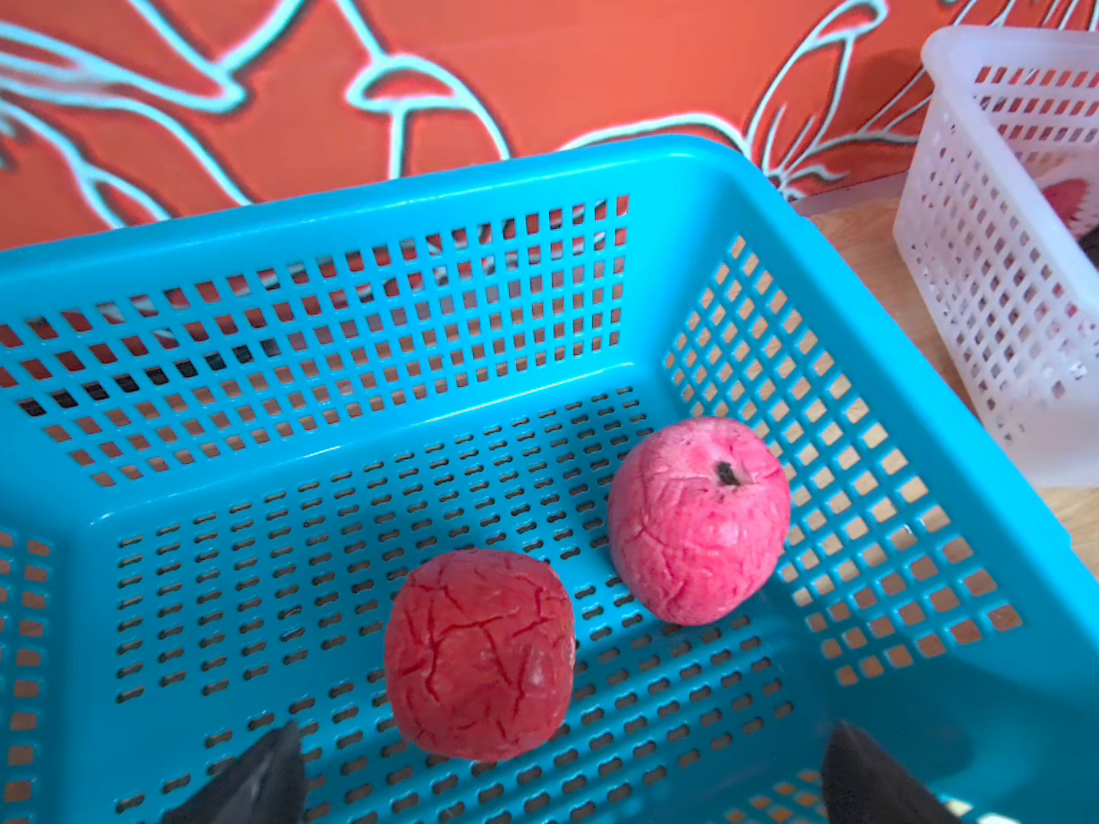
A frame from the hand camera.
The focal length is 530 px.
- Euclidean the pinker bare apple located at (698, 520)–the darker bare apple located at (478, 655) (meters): 0.084
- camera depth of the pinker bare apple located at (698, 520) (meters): 0.182
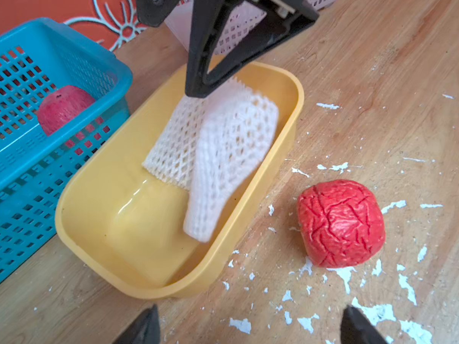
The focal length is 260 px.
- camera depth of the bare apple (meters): 0.179
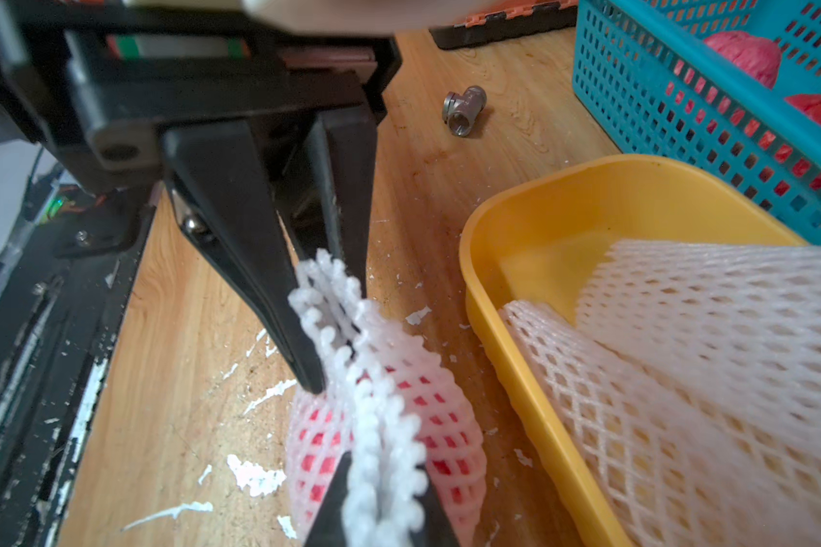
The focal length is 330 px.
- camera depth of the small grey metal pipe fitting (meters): 0.322
